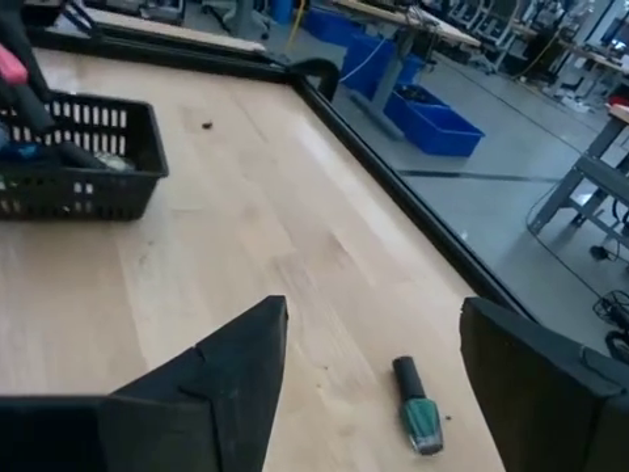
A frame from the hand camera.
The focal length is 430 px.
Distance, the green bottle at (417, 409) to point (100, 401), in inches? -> 10.1 inches
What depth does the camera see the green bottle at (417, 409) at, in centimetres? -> 26.0 centimetres
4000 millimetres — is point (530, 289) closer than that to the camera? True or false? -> true
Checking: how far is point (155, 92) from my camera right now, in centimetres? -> 50.8 centimetres
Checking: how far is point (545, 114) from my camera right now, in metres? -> 4.933 metres
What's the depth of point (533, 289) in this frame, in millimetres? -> 2116 millimetres
